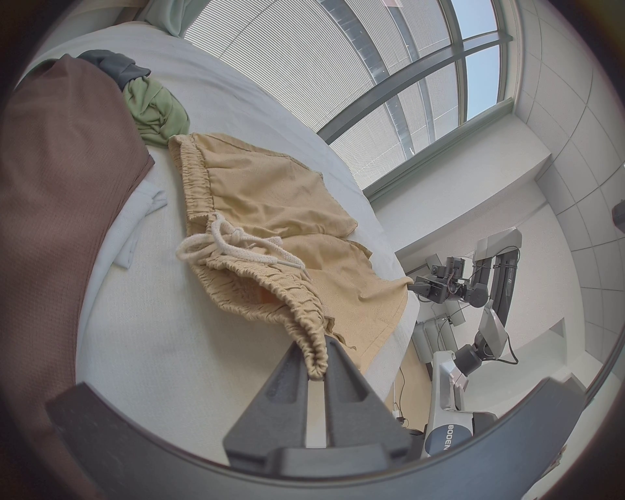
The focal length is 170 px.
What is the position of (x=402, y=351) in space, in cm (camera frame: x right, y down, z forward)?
(27.7, 31.1, 43.4)

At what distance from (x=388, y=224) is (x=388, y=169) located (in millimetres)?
696

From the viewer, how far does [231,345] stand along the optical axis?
128mm

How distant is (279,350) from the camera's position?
0.160 metres

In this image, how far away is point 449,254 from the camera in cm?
204.8

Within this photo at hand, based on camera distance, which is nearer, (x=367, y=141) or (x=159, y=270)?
(x=159, y=270)

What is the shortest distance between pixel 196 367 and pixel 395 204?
232.8 centimetres

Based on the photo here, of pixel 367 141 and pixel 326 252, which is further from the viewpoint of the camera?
pixel 367 141

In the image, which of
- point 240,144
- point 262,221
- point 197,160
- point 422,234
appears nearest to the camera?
point 197,160

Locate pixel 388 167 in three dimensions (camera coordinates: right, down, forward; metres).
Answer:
(0.946, -1.022, 1.849)

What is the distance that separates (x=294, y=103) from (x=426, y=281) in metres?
1.409

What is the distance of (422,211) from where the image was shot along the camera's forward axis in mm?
1807

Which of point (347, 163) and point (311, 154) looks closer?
point (311, 154)

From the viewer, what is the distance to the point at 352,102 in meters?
1.118

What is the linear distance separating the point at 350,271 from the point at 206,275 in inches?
11.98

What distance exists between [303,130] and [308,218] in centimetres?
84.7

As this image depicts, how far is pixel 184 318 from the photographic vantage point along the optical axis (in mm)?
109

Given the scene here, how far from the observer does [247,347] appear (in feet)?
0.450

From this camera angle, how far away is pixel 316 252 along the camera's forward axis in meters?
0.280

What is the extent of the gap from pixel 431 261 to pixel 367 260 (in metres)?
2.163

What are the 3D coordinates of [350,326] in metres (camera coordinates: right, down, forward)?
(0.058, 0.118, 0.244)

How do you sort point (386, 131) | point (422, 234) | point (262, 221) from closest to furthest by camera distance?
point (262, 221)
point (386, 131)
point (422, 234)

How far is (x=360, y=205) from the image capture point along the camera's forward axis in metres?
0.918
